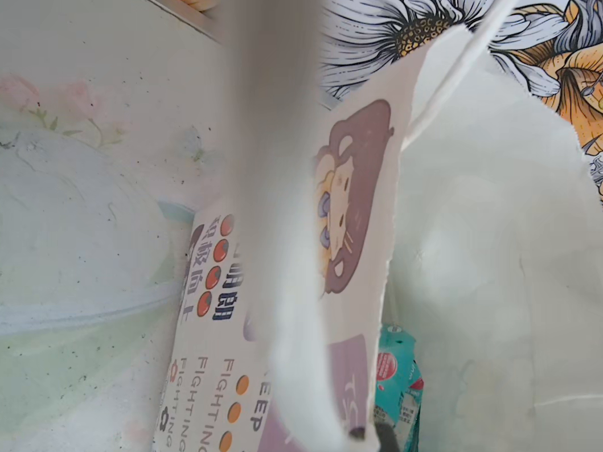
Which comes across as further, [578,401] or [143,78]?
[143,78]

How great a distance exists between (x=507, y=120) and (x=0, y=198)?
32.8 cm

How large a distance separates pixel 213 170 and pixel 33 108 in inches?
5.18

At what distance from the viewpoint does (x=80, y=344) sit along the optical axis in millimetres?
293

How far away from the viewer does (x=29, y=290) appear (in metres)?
0.290

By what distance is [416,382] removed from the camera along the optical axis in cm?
25.0

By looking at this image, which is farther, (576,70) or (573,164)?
(576,70)

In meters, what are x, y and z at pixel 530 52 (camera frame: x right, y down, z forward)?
(0.267, -0.190, 0.406)

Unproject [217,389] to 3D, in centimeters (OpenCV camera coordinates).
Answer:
(-4.0, 7.8, 20.6)

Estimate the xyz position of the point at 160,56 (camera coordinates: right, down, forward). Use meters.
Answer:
(-0.127, -0.149, 0.394)

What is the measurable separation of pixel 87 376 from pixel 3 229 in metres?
0.106

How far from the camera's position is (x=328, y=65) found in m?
0.483

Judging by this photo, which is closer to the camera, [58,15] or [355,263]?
[355,263]

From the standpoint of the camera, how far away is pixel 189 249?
34.7 centimetres

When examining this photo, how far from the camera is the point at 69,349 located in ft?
0.950

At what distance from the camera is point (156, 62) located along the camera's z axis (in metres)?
0.391

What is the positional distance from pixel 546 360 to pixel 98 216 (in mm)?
322

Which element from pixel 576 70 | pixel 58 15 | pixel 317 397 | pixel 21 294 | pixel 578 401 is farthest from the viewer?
pixel 576 70

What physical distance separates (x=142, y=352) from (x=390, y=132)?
26.2 centimetres

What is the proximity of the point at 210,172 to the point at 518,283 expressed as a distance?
0.281m

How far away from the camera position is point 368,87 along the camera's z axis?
0.494 ft

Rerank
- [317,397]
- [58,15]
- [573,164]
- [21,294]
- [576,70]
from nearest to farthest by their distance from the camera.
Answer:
[317,397] → [573,164] → [21,294] → [58,15] → [576,70]

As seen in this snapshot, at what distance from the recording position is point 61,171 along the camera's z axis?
323mm
